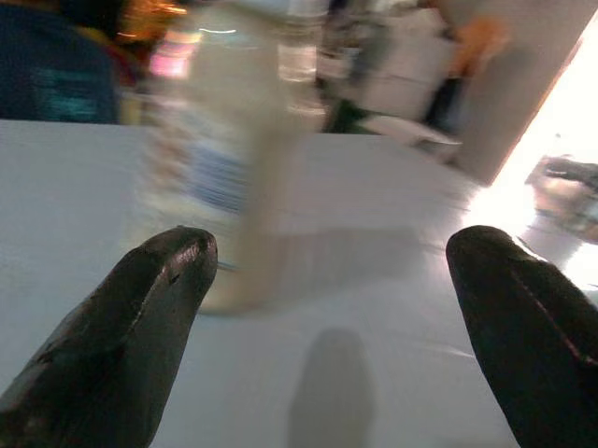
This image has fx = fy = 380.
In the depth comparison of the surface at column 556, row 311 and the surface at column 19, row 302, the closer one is the surface at column 556, row 311.
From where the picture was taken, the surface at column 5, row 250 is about 7 in away.
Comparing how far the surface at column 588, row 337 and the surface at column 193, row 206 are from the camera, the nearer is the surface at column 588, row 337.
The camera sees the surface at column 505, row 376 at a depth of 3 in.
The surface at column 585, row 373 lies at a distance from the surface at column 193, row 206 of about 5 in.
